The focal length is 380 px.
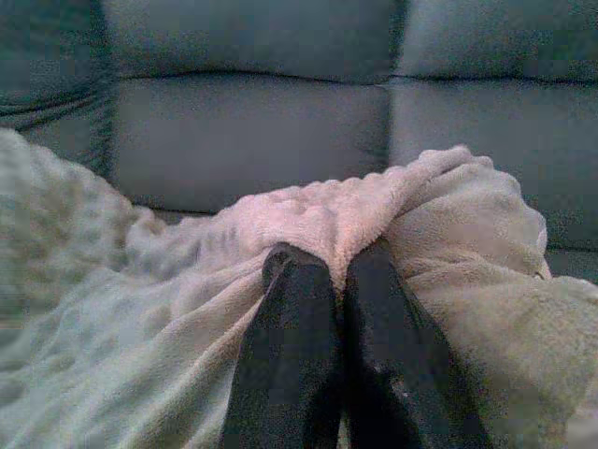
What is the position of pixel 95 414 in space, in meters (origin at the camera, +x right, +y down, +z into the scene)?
(-0.048, 0.046, 0.089)

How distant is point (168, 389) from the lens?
88 millimetres

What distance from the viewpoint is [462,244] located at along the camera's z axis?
0.113 meters

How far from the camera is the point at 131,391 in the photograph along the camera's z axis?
0.296ft

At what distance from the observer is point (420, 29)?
0.617 m

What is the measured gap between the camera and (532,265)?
11.3 centimetres

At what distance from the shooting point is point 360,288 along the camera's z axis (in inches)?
2.78

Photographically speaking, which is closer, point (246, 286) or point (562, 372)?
point (562, 372)

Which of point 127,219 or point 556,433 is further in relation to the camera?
point 127,219

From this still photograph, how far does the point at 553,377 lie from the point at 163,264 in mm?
149

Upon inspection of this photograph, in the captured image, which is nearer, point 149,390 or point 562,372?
point 562,372

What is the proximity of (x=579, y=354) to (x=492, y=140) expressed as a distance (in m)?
0.664

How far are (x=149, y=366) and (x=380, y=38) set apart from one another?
0.666 meters

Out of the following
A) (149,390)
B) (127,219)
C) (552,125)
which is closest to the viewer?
(149,390)

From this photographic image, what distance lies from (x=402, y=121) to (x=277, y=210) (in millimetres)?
618

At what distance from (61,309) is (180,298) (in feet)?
0.232

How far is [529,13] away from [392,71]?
21.5 centimetres

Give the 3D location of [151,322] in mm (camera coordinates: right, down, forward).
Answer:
(-47, 33, 120)

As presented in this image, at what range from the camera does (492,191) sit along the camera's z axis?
0.404ft

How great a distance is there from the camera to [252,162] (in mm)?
703

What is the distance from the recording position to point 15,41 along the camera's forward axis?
67.8cm

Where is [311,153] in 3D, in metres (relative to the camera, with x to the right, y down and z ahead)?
(0.022, -0.122, 0.695)

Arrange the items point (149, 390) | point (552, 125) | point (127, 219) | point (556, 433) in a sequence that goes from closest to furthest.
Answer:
point (556, 433), point (149, 390), point (127, 219), point (552, 125)
